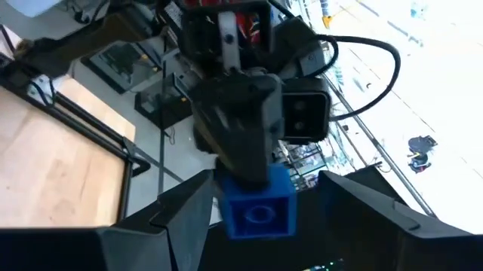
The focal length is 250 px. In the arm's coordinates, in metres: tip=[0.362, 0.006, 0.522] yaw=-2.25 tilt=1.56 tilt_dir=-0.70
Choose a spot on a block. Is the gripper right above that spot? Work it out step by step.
Block: at (256, 205)
Going straight down, the gripper lands at: (237, 194)
Gap right in the picture: about 0.012 m
Gap up in the picture: about 0.002 m
Picture right, in the arm's axes = (cos(yaw), sin(yaw)) = (cos(-2.25), sin(-2.25)) = (-0.628, -0.778)
Picture up, in the arm's axes = (-sin(yaw), cos(yaw)) = (0.778, -0.628)
Move = gap right * picture right + gap up * picture up = 0.012 * (-0.628, -0.778) + 0.002 * (0.778, -0.628) = (-0.006, -0.011) m
Goal = tip + move = (0.362, 0.006) + (-0.006, -0.011) = (0.356, -0.005) m
Distance to move = sqrt((-0.006)^2 + (-0.011)^2) = 0.013 m
Lined up (within 0.02 m)? 0.013 < 0.02, so yes
